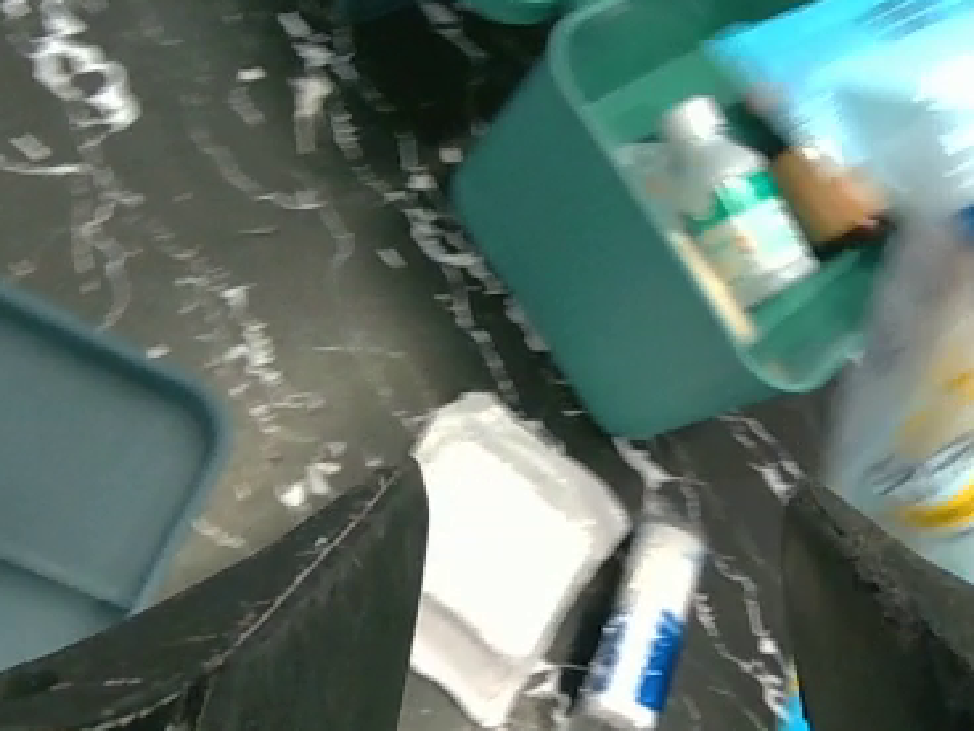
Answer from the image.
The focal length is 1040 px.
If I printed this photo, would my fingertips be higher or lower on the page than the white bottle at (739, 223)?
The fingertips are lower in the photo.
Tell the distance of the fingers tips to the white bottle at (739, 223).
Distance is 34.9 cm.
